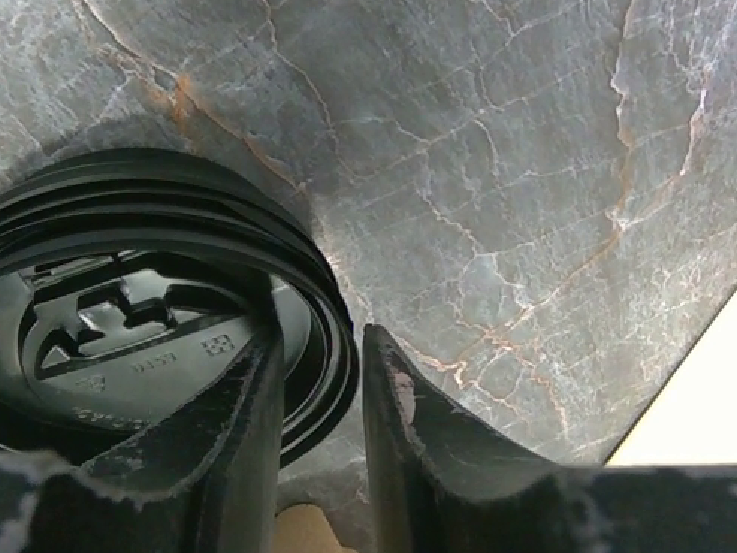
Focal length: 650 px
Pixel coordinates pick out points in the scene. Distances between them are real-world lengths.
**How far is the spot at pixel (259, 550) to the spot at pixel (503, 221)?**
10.8 centimetres

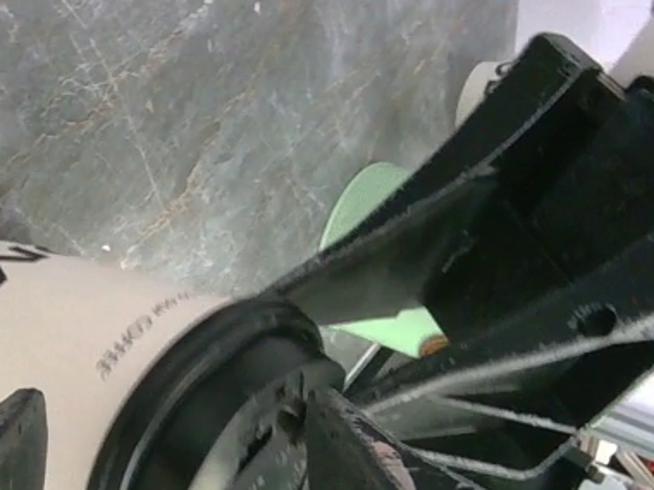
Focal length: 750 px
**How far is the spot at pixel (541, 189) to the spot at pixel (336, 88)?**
18.0 centimetres

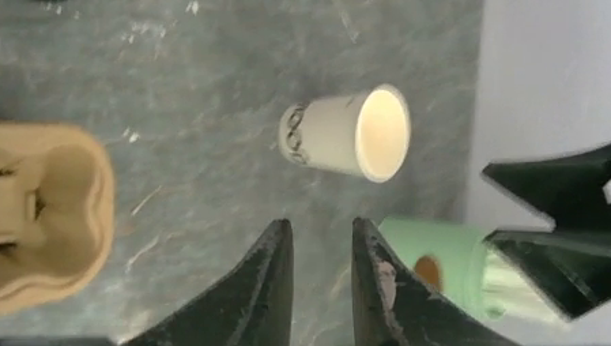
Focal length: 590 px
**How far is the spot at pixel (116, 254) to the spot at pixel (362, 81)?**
37.1 centimetres

